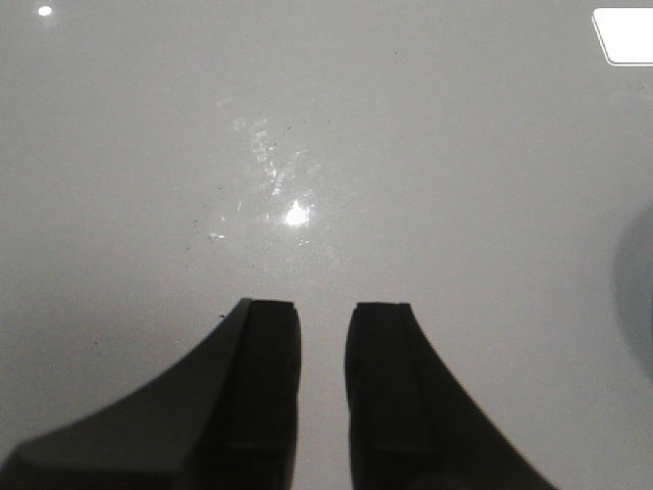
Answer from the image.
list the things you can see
two black gripper fingers, a glossy grey surface with small dark specks, a bright white patch in the top right corner and part of a rounded grey shape on the right.
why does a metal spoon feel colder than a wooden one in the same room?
metal conducts heat away from your hand faster than wood does.
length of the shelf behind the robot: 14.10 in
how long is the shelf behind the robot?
14.10 in
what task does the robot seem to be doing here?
unclear, nothing is being held
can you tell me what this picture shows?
a dark two-fingered gripper over a shiny, mostly bare grey surface with light reflecting off it, plus a bright white shape and a rounded grey shape cut off at the right side.
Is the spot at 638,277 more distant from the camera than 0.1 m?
yes
